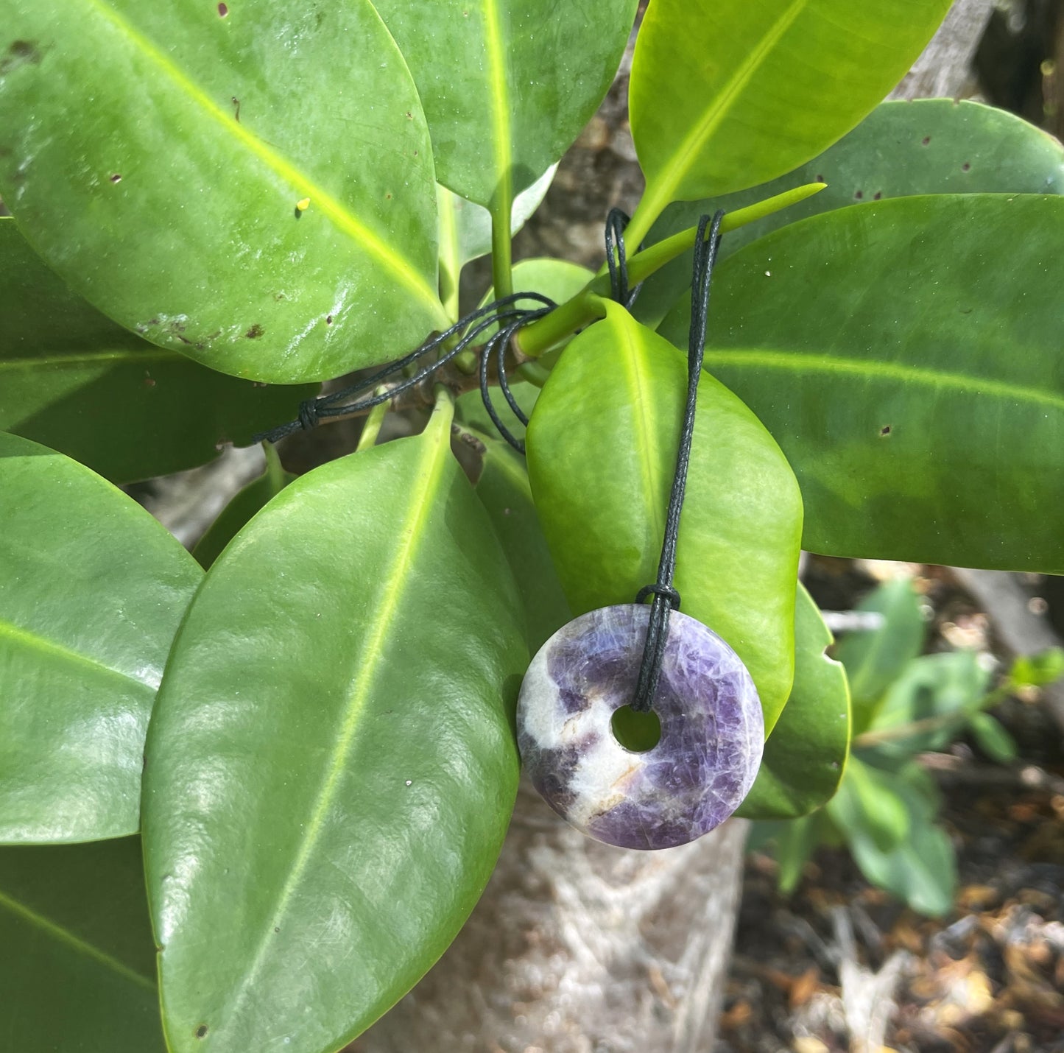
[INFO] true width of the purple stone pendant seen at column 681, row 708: 3.9 centimetres
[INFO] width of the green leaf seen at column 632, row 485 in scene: 4.0 centimetres
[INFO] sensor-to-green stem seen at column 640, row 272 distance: 24.0 centimetres
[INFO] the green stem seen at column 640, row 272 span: 6.5 centimetres
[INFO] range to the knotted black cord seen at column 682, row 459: 19.4 centimetres
